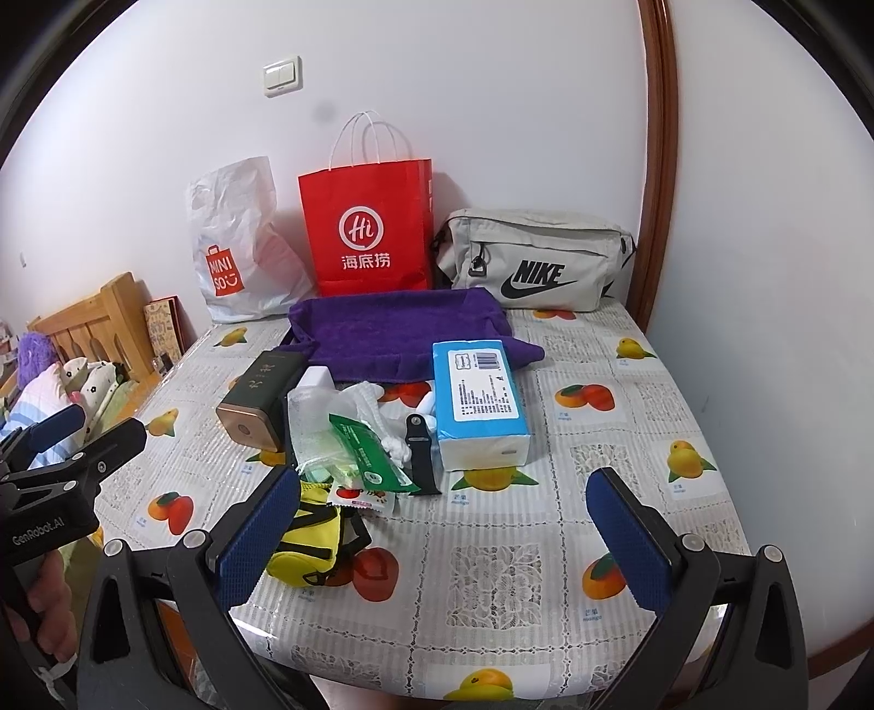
the blue tissue pack grip opening (cm)	8.7
shallower of the purple towel at (371, 336) and the blue tissue pack	blue tissue pack
